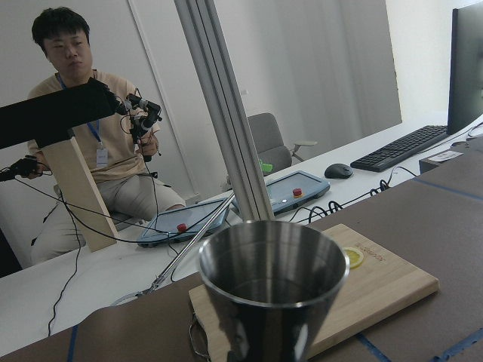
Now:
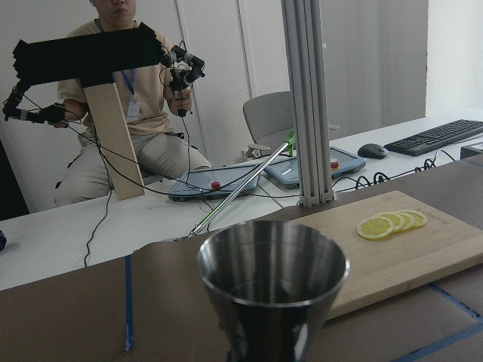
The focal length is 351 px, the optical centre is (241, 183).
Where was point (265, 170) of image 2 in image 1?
[233, 203]
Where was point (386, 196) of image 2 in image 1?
[330, 231]
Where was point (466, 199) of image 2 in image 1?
[409, 226]
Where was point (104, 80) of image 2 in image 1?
[60, 138]
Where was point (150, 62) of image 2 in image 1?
[104, 115]
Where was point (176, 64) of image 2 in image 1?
[133, 111]
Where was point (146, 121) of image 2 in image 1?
[117, 165]
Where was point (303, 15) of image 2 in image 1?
[216, 69]
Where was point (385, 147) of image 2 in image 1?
[351, 165]
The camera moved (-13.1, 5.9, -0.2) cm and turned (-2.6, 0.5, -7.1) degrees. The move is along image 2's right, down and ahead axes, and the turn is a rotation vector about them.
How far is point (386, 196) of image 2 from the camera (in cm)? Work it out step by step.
Match in image 1: (330, 231)
Lens distortion: small
Without the rotation = (330, 231) rotated by (2.6, -0.5, 7.1) degrees = (321, 225)
Disparity in x = 321 - 386 = -65 px
Pixels from centre = 321 - 241 = 80 px
Depth = (focal length * move right - pixels from centre * move ahead) / disparity = (351 * (-13.1) - 80 * (-0.2)) / (-65) = (-4598.1 - (-16)) / (-65) = -4582.1 / (-65) = 70.5 cm
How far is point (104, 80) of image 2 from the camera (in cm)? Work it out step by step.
Match in image 1: (60, 138)
Lens distortion: small
Without the rotation = (60, 138) rotated by (2.6, -0.5, 7.1) degrees = (63, 99)
Disparity in x = 63 - 104 = -41 px
Pixels from centre = 63 - 241 = -178 px
Depth = (focal length * move right - pixels from centre * move ahead) / disparity = (351 * (-13.1) - (-178) * (-0.2)) / (-41) = (-4598.1 - 35.6) / (-41) = -4633.7 / (-41) = 113.0 cm
